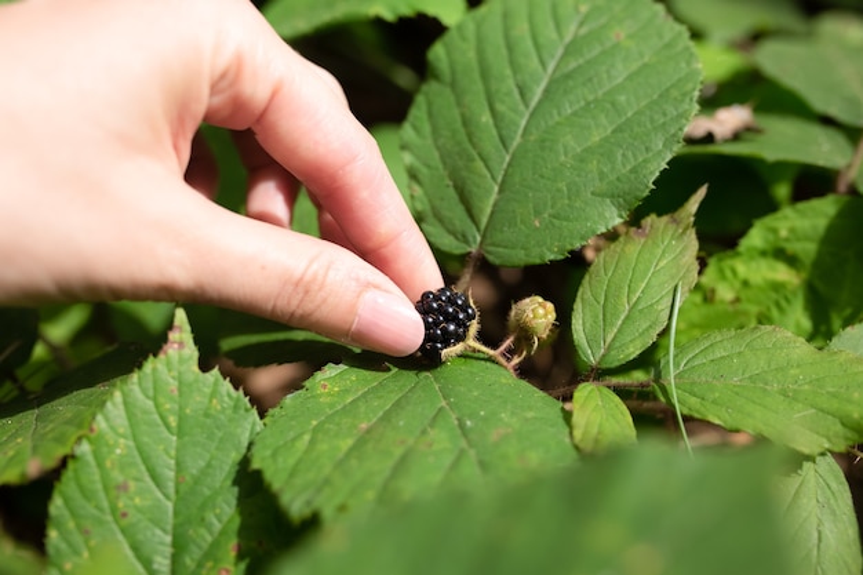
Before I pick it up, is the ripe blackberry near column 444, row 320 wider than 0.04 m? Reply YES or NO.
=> NO
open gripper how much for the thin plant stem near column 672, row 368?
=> about 0.001 m
